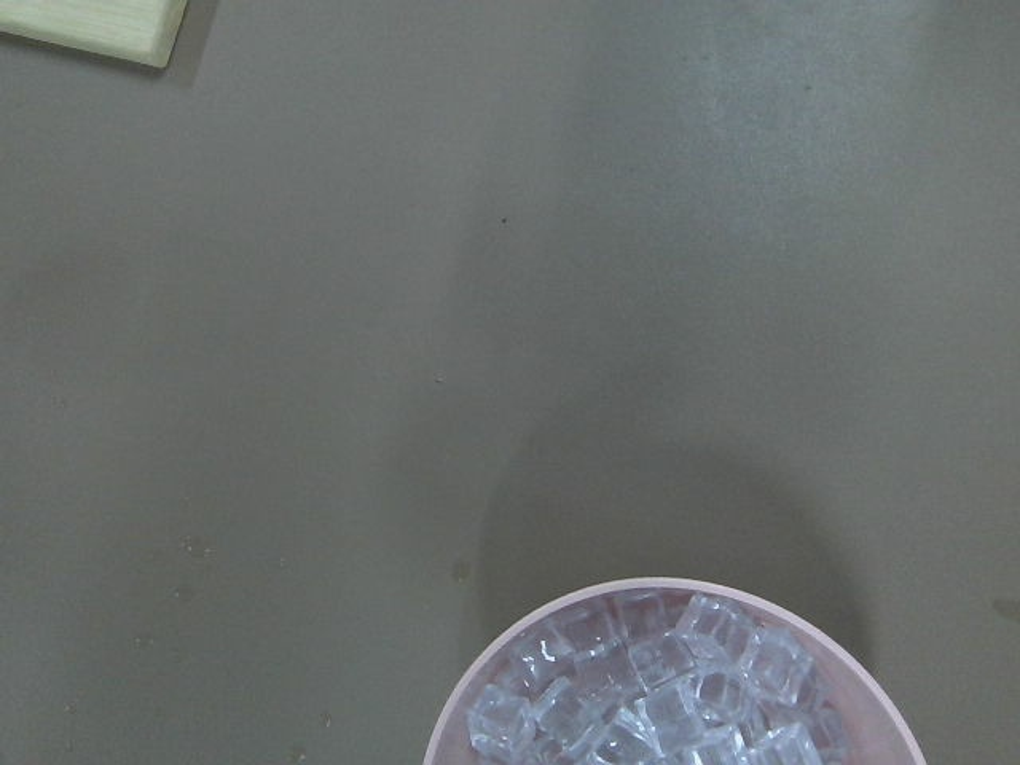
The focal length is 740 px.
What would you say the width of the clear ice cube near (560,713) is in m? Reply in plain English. The estimated width of the clear ice cube near (560,713) is 0.026 meters.
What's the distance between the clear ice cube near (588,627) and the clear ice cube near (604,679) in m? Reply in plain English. The clear ice cube near (604,679) lies at a distance from the clear ice cube near (588,627) of about 0.023 meters.
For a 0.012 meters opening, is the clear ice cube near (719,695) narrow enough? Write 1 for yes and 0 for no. 0
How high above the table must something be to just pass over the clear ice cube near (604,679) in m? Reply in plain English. The top of the clear ice cube near (604,679) is 0.061 meters above the table.
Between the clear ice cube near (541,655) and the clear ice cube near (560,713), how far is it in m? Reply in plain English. Taking depth into account, the clear ice cube near (560,713) and the clear ice cube near (541,655) are 0.026 meters apart.
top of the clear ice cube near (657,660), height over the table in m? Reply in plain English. Measured up from the table, the highest point of the clear ice cube near (657,660) is at 0.060 meters.
